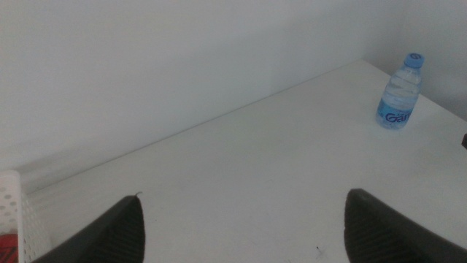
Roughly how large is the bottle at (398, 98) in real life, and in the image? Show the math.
True size ≈ 15.9 cm
Edge pixels: (387, 128), (416, 53)
Size in the image = √((416 - 387)² + (128 - 53)²) = 80 px
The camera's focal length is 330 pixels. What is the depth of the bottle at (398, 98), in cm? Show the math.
Depth = focal length × true size / size in the image = 330 × 15.9 / 80 = 65.6 cm
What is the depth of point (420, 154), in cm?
65.3
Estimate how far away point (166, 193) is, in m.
0.61
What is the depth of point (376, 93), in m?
0.80
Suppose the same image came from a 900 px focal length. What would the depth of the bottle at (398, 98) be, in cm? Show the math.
Depth = focal length × true size / size in the image = 900 × 15.9 / 80 = 178.9 cm
